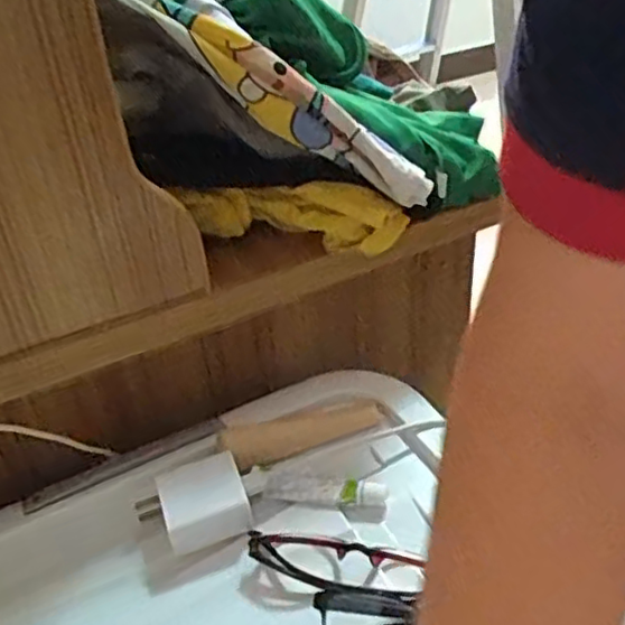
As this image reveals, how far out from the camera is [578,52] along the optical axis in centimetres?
23.1

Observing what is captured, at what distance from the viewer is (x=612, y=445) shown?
10.15 inches

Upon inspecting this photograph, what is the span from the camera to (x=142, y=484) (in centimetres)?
52.1

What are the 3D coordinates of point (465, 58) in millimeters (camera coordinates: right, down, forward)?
(506, -843, 2364)

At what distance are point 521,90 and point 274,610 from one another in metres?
0.344

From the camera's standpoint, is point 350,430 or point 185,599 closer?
point 185,599

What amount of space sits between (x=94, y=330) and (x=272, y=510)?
0.166m

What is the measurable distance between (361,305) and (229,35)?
0.274 metres

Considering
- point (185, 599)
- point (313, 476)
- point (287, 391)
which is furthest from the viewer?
point (287, 391)

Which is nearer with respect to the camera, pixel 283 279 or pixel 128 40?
pixel 128 40

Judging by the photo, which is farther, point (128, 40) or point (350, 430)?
point (350, 430)

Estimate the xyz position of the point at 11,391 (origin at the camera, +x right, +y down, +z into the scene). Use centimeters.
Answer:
(-18.6, 4.8, 48.3)

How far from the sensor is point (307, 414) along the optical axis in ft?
1.803

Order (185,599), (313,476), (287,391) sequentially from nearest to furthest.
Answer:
(185,599) → (313,476) → (287,391)

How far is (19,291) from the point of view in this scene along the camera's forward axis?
46.6 centimetres

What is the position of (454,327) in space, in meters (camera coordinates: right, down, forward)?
(0.139, 0.015, 0.713)

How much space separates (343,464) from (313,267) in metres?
0.143

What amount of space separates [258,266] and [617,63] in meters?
0.340

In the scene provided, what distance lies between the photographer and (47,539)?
0.494m

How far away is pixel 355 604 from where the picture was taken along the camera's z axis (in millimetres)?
430

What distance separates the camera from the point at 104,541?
0.496 metres

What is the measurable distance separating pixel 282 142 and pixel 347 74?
0.116 meters

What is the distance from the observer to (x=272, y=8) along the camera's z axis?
53.5 centimetres
